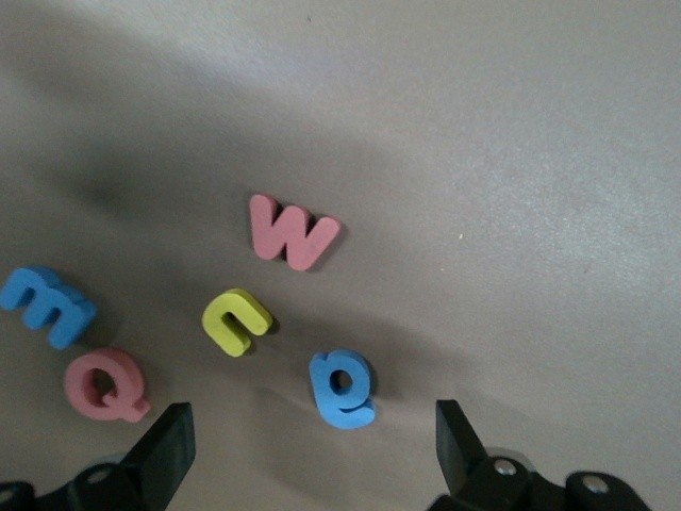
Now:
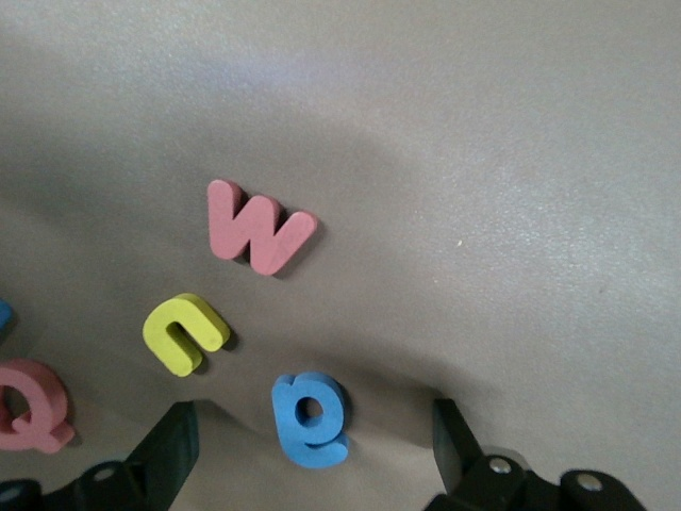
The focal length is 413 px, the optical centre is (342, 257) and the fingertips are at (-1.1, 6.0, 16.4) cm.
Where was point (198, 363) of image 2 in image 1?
[248, 345]
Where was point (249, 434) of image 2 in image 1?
[292, 402]
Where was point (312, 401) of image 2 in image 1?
[343, 373]
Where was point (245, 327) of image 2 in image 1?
[285, 314]
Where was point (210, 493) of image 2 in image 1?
[261, 453]
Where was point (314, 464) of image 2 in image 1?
[347, 426]
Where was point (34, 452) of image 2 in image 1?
[121, 422]
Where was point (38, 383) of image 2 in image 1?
[121, 366]
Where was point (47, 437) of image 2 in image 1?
[130, 409]
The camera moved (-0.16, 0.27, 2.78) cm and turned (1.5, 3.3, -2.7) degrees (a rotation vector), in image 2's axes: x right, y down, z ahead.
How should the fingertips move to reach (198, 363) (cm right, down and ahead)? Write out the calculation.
Same point in image 1: (248, 345)
Lens distortion: small
Corrected for the turn = (248, 345) rotated by (-1.5, -3.3, 2.7) degrees = (218, 353)
Parallax in x = 218 - 198 = 20 px
Pixels from centre = 218 - 342 = -124 px
Depth = (focal length · move right - pixels from centre · move ahead) / parallax = (413 · (-0.16) - (-124) · 2.78) / 20 = (-66.08 - (-344.72)) / 20 = 278.64 / 20 = 13.9 cm
Right of the camera = (x - centre x) · depth / focal length = (198 - 342) · 13.9 / 413 = -4.8 cm
Down from the camera = (y - centre y) · depth / focal length = (363 - 257) · 13.9 / 413 = 3.6 cm
From the fingertips = (right, down, depth) - fingertips = (-4.8, 3.6, 13.9) - (-1.1, 6.0, 16.4) = (-3.7, -2.4, -2.5) cm
Between the fingers? no
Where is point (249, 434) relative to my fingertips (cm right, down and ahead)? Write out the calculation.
Same point in image 1: (292, 402)
Lens distortion: small
Corrected for the turn = (292, 402) rotated by (-1.5, -3.3, 2.7) degrees = (260, 413)
Parallax in y = 413 - 434 = -21 px
Pixels from centre = 413 - 257 = 156 px
Depth = (focal length · move down - pixels from centre · move ahead) / parallax = (413 · 0.27 - 156 · 2.78) / (-21) = (111.51 - 433.68) / (-21) = -322.17 / (-21) = 15.3 cm
Right of the camera = (x - centre x) · depth / focal length = (249 - 342) · 15.3 / 413 = -3.4 cm
Down from the camera = (y - centre y) · depth / focal length = (434 - 257) · 15.3 / 413 = 6.6 cm
From the fingertips = (right, down, depth) - fingertips = (-3.4, 6.6, 15.3) - (-1.1, 6.0, 16.4) = (-2.3, 0.6, -1.1) cm
Between the fingers? maybe
